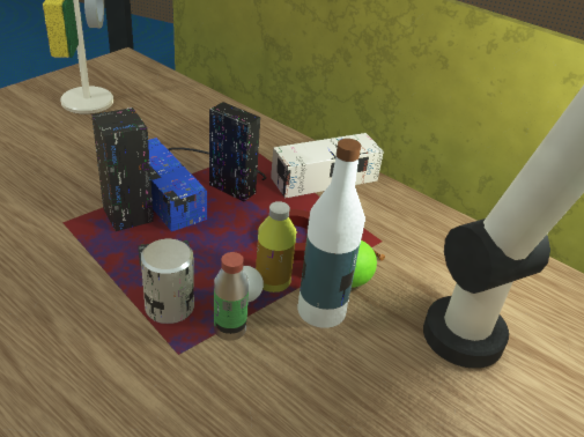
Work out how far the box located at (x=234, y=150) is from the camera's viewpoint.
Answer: 113.3 centimeters
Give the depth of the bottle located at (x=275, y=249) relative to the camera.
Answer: 94.8 centimeters
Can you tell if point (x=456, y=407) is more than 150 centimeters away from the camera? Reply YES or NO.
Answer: NO
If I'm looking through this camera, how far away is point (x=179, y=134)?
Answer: 135.9 centimeters
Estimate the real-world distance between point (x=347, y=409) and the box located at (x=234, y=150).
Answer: 51.0 centimeters
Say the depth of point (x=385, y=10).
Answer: 133.6 centimeters
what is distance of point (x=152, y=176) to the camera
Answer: 111.1 centimeters
